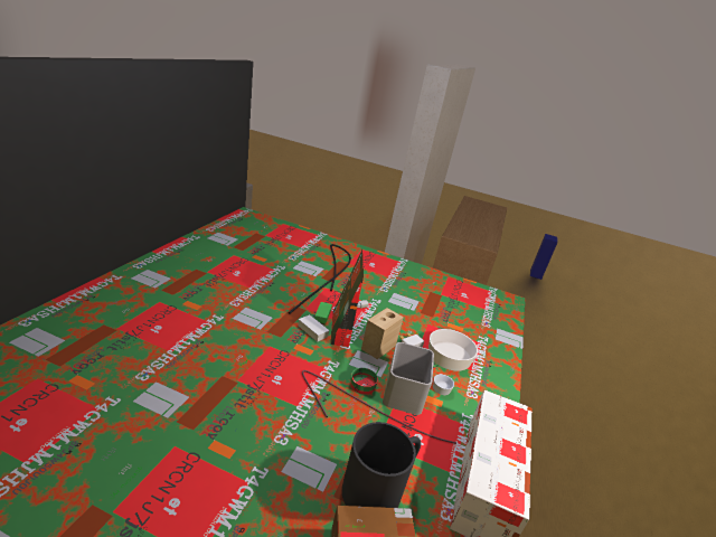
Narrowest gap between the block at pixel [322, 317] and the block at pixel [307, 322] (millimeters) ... 10 millimeters
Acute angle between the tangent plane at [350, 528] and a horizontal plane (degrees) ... 0°
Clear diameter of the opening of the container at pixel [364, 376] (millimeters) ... 49 millimeters
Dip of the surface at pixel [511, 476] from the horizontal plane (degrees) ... 0°
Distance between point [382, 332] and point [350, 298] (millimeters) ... 95 millimeters
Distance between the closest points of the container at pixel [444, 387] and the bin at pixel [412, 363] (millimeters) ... 15 millimeters
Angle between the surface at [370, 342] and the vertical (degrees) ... 0°
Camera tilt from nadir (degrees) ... 62°
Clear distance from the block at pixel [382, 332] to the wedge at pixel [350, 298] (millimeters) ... 26 millimeters
